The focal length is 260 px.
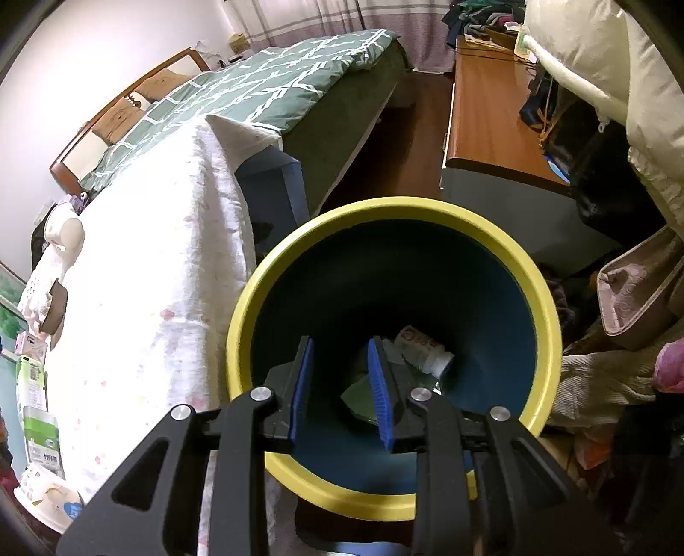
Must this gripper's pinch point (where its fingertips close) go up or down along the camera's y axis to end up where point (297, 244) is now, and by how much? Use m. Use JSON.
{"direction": "up", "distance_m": 0.065}

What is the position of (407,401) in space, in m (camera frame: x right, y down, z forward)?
(0.021, 0.038, 0.075)

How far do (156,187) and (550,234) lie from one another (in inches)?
26.12

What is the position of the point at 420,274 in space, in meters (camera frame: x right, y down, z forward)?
(0.078, -0.005, 0.249)

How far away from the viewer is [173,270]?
0.533ft

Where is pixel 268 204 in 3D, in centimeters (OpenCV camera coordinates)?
(-13.5, -14.2, 46.9)

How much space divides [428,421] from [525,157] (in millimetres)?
515

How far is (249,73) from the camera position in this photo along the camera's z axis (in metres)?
1.185

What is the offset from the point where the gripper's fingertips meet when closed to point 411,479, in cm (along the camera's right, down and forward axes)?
(4.8, 10.0, 0.7)

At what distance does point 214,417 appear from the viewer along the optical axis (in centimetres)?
6.9

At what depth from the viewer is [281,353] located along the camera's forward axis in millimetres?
214

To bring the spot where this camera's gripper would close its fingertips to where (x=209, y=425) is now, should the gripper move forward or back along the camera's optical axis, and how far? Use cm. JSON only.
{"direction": "back", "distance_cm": 6.4}

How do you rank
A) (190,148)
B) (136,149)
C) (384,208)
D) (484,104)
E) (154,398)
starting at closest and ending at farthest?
(154,398)
(384,208)
(190,148)
(484,104)
(136,149)

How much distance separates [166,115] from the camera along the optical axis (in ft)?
4.450

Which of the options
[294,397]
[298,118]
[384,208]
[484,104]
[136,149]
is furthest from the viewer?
[136,149]

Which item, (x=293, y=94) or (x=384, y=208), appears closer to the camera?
(x=384, y=208)

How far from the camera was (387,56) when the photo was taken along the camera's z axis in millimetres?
1107

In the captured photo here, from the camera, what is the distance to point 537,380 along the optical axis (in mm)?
122

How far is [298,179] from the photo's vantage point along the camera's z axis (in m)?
0.462

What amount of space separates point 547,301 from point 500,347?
0.232 feet

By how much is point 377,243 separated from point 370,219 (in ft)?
0.082

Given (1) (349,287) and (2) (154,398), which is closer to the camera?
(2) (154,398)

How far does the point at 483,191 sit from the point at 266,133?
39.1cm

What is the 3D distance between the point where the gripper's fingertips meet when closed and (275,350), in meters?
0.098

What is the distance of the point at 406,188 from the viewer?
1.227 m

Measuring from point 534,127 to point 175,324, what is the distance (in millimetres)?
697

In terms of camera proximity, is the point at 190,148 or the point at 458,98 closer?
the point at 190,148
